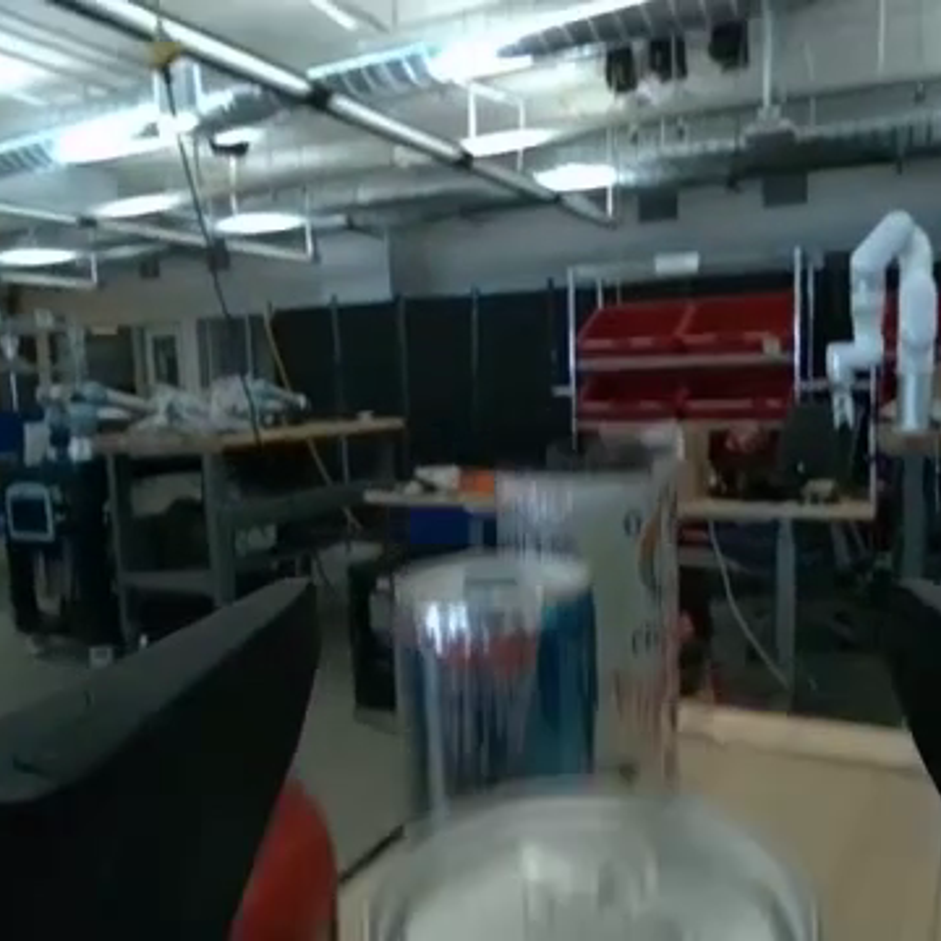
Image up/down needed from the gripper's centerline for the blue can: Down
distance camera to the blue can: 20.2 centimeters
the blue can side relative to gripper (left/right): Left
